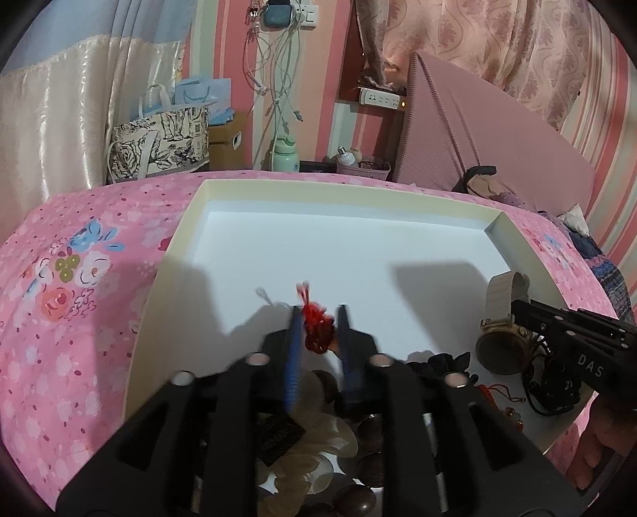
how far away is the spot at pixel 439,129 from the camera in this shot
Roughly 0.724m.
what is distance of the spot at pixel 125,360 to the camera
Roughly 0.104m.
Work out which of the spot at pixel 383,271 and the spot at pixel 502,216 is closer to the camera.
The spot at pixel 383,271.
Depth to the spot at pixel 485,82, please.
Roughly 0.628m.
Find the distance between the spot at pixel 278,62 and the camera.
Roughly 0.632m.
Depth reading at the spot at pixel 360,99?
Roughly 0.724m.
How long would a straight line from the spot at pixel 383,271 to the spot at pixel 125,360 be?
Roughly 0.192m.
